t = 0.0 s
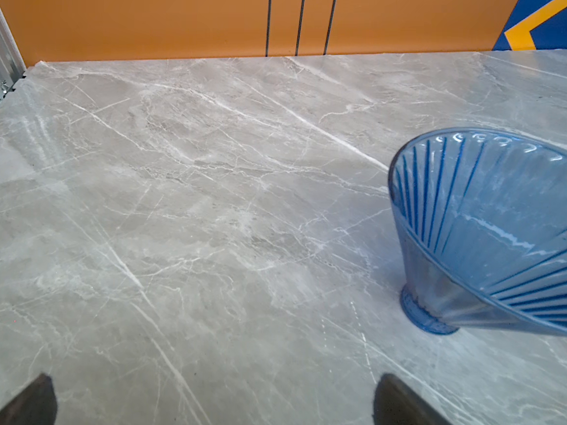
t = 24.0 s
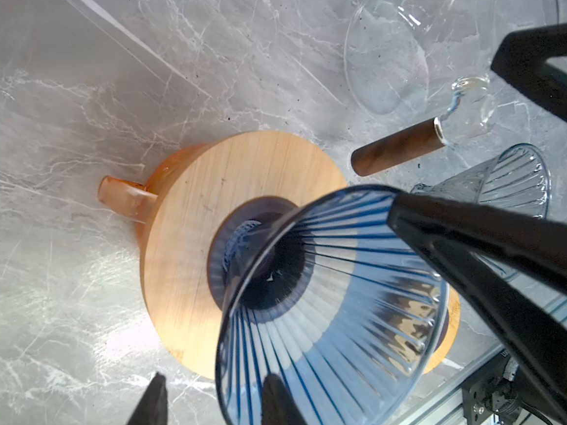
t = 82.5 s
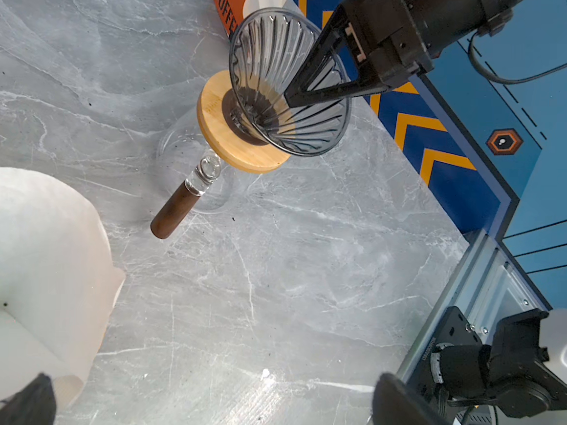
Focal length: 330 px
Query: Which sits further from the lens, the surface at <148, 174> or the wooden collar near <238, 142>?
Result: The surface at <148, 174>.
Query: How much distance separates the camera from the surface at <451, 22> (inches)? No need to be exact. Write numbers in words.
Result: Nine inches.
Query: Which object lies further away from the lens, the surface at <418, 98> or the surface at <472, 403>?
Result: The surface at <418, 98>.
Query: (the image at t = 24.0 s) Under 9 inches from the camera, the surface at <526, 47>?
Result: Yes.
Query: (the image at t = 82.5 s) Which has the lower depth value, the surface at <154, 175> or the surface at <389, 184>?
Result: The surface at <154, 175>.
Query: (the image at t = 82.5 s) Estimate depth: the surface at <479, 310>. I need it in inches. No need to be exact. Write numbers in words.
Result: Twenty-four inches.
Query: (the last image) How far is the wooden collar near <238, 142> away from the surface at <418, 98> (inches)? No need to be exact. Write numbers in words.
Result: Twenty inches.
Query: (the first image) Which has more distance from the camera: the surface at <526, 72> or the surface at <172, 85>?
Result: The surface at <526, 72>.
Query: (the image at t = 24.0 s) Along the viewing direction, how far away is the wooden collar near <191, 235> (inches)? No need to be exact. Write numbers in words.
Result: Six inches.
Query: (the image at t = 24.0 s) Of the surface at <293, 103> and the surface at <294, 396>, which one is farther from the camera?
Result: The surface at <293, 103>.
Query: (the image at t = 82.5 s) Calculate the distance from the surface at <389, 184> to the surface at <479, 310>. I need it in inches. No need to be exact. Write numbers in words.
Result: Nine inches.
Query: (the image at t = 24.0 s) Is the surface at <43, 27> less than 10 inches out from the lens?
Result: Yes.
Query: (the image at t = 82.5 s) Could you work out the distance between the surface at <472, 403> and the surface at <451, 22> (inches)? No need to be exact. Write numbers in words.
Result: Sixteen inches.
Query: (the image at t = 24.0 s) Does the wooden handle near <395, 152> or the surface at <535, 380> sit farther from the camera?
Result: The wooden handle near <395, 152>.
